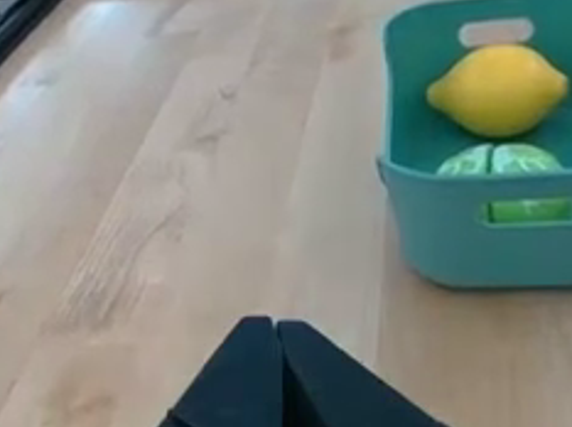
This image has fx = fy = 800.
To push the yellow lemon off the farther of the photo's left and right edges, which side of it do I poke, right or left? right
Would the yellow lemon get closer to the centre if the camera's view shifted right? yes
